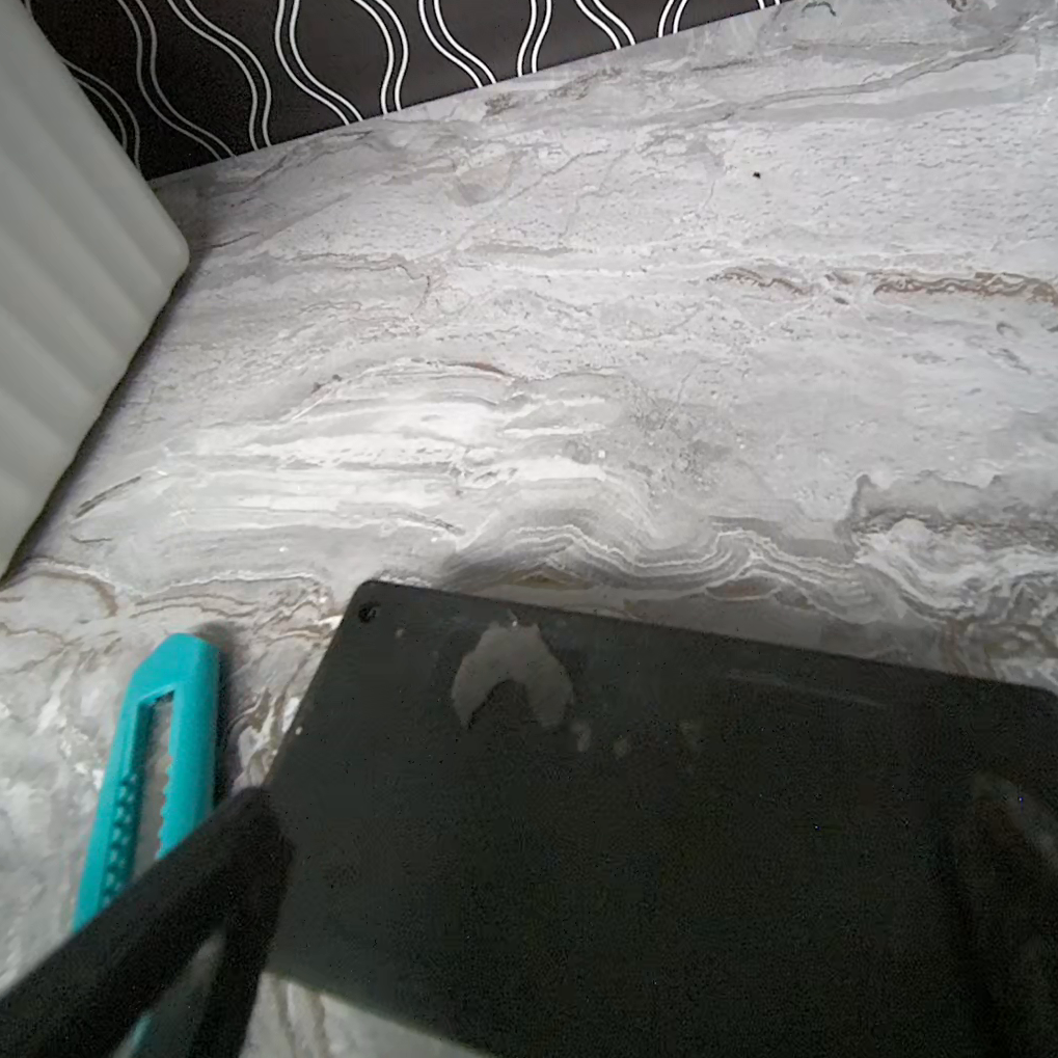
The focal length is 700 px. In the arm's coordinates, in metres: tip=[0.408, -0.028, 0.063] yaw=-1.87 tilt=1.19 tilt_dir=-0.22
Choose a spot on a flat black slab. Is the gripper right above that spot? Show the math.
Flat black slab: pixel (686, 737)
Where the gripper would land: (663, 873)
Gap right in the image ~ 0.005 m
Gap up in the image ~ 0.019 m
Image right, in the arm's axes = (cos(yaw), sin(yaw)) = (cos(-1.87), sin(-1.87)) = (-0.295, -0.956)
Image up, in the arm's axes = (-sin(yaw), cos(yaw)) = (0.956, -0.295)
Move = gap right * image right + gap up * image up = 0.005 * (-0.295, -0.956) + 0.019 * (0.956, -0.295) = (0.017, -0.010) m
Goal = tip + move = (0.408, -0.028) + (0.017, -0.010) = (0.425, -0.038) m
Length of the move = sqrt(0.017**2 + (-0.010)**2) = 0.01972 m
Lined up (within 0.02 m)? 0.01972 < 0.02, so yes
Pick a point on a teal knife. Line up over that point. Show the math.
Teal knife: pixel (160, 769)
Where the gripper would land: (663, 873)
Gap right in the image ~ -0.126 m
Gap up in the image ~ 0.027 m
Image right, in the arm's axes = (cos(yaw), sin(yaw)) = (cos(-1.87), sin(-1.87)) = (-0.295, -0.956)
Image up, in the arm's axes = (-sin(yaw), cos(yaw)) = (0.956, -0.295)
Move = gap right * image right + gap up * image up = -0.126 * (-0.295, -0.956) + 0.027 * (0.956, -0.295) = (0.063, 0.112) m
Goal = tip + move = (0.408, -0.028) + (0.063, 0.112) = (0.471, 0.084) m
Length of the move = sqrt(0.063**2 + 0.112**2) = 0.129 m
Already lined up (within 0.02 m)? 0.129 >= 0.02, so no
